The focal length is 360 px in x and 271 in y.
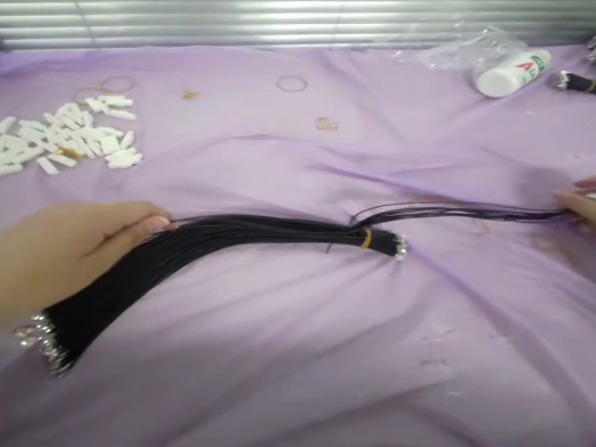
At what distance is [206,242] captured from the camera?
1.016 feet

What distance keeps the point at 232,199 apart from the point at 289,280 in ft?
0.37

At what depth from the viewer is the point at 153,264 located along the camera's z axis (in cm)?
31.0

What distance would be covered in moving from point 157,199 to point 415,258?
0.833ft

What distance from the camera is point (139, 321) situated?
0.30m

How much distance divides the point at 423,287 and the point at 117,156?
34.2cm

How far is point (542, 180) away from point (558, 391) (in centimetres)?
25.4

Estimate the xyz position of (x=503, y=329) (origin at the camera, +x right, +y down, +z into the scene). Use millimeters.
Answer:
(162, 107, 337)

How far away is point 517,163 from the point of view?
0.43 m

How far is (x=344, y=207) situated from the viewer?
1.203 ft

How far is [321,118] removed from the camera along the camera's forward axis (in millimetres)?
428

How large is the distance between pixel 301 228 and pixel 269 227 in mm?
27

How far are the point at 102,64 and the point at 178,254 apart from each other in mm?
379

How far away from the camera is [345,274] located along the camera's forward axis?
0.34 m

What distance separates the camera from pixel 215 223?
295 mm

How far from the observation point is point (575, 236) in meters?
0.39

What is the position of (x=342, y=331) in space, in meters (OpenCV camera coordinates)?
(0.032, 0.107, 0.317)

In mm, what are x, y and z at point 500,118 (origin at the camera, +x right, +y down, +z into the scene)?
(263, -184, 464)
